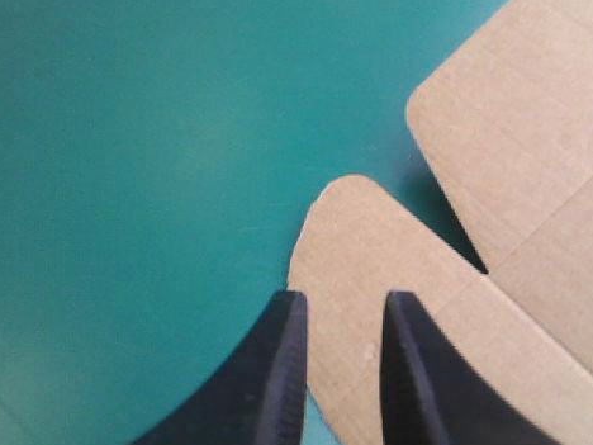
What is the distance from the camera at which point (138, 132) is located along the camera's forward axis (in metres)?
0.366

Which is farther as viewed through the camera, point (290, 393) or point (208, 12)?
point (208, 12)

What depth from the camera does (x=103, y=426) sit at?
0.296 m

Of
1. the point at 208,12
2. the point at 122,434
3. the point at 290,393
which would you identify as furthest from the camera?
the point at 208,12

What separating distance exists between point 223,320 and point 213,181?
0.079 metres

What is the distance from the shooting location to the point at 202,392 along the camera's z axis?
0.282 feet

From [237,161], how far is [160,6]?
0.417 feet

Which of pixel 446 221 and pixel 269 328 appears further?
pixel 446 221

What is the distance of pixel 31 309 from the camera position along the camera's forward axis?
0.325 m

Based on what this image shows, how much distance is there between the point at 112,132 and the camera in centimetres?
36.6

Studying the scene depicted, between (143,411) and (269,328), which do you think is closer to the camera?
(269,328)

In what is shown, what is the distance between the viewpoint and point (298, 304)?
11.2 cm

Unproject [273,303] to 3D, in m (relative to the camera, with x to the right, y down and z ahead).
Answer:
(-0.004, 0.014, 0.113)

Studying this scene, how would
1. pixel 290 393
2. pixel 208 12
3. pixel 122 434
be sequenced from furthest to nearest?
pixel 208 12 → pixel 122 434 → pixel 290 393

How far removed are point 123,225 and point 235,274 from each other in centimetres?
6.8

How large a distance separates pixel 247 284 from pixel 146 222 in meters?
0.067

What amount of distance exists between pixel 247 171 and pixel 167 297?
0.081 meters

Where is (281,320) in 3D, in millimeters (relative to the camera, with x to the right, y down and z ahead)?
(-2, 16, 106)

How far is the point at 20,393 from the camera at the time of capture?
307 mm

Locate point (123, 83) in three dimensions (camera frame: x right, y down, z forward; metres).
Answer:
(-0.104, -0.084, 0.380)

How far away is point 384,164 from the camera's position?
0.351 m

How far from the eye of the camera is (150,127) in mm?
367

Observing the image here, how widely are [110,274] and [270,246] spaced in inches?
3.22
